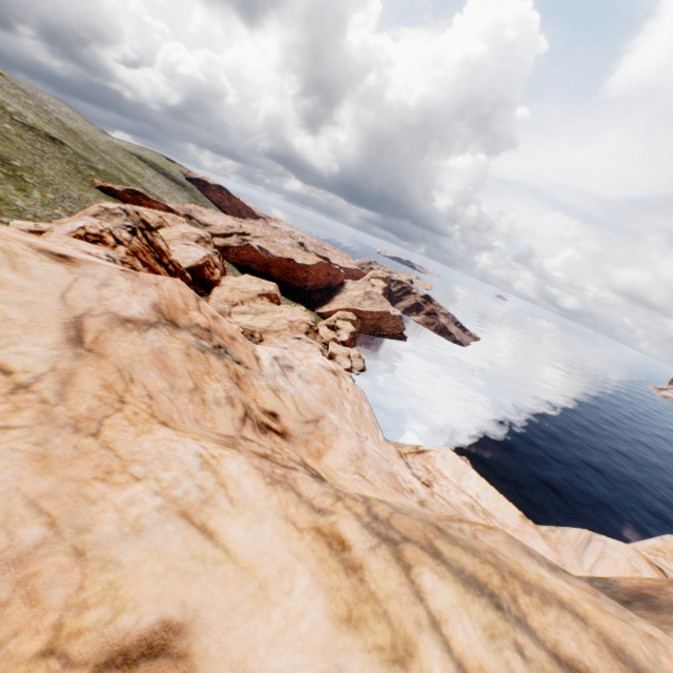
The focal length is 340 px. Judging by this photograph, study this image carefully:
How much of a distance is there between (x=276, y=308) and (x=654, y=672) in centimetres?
5251

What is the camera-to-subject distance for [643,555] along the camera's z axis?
1140 centimetres

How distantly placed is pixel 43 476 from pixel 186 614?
2471 millimetres

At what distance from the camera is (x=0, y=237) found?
6.68 m

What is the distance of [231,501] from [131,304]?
17.3 feet

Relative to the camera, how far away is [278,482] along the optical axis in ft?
19.9

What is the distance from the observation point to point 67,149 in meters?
62.7

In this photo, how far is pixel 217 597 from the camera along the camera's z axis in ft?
12.8

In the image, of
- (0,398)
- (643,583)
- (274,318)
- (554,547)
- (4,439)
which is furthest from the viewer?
(274,318)

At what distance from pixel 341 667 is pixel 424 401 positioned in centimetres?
6295

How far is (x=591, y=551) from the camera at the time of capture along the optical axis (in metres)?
11.4

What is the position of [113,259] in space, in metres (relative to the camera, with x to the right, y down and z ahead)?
(-20.57, -7.11, 30.97)

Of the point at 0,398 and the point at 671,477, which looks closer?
the point at 0,398

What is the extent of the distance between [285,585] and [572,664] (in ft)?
11.9

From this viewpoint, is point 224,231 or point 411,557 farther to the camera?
point 224,231

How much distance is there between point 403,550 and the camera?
5.30m

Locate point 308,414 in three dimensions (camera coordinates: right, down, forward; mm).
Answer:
(-898, 2525, 10844)

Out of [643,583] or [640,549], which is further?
[640,549]

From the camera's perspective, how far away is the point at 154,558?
13.0ft

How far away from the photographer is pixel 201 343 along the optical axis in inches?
355

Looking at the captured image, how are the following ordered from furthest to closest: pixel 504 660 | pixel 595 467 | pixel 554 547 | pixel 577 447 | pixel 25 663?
pixel 577 447, pixel 595 467, pixel 554 547, pixel 504 660, pixel 25 663

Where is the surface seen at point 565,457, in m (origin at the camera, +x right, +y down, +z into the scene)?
(43.71, 23.21, 64.31)

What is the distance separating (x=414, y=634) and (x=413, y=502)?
6403 mm
